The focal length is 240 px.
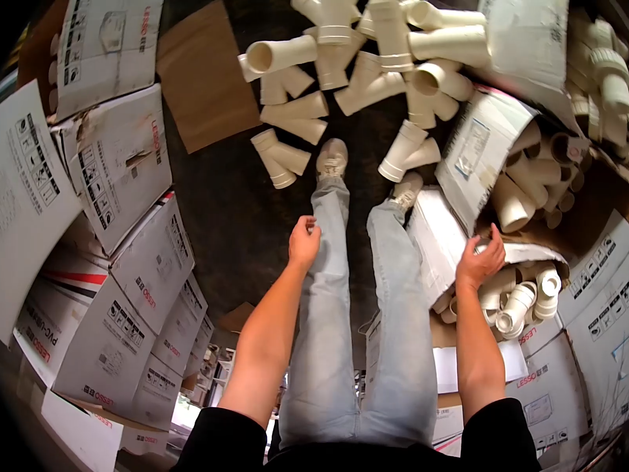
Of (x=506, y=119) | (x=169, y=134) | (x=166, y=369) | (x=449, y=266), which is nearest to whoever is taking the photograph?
(x=506, y=119)

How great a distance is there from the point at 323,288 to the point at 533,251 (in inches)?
21.57

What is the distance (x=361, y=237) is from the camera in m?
1.028

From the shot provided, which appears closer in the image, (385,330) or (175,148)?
(385,330)

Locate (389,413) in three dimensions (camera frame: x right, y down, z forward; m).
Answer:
(0.136, 0.346, 0.357)

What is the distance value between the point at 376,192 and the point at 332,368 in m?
0.619

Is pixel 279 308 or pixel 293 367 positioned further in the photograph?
pixel 293 367

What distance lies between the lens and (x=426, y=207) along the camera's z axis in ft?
2.282

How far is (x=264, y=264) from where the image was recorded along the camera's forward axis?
4.111ft

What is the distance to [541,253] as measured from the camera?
415 millimetres

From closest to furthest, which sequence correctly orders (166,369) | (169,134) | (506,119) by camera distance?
(506,119) → (169,134) → (166,369)

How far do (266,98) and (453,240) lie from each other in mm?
643

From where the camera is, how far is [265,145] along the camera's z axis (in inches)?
27.67

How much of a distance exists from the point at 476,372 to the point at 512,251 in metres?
0.327

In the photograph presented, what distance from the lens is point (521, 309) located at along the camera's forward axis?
1.488ft

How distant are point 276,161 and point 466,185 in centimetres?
55.3

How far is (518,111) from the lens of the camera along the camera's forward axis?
0.937 feet

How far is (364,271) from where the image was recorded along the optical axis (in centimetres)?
115.9

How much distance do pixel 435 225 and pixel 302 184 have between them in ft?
1.583

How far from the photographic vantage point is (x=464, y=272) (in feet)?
1.439

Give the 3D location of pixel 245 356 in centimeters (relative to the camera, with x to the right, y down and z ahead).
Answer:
(-10.1, 17.0, 30.2)

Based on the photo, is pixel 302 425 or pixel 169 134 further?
pixel 169 134

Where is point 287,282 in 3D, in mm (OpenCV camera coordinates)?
(-52, 88, 451)
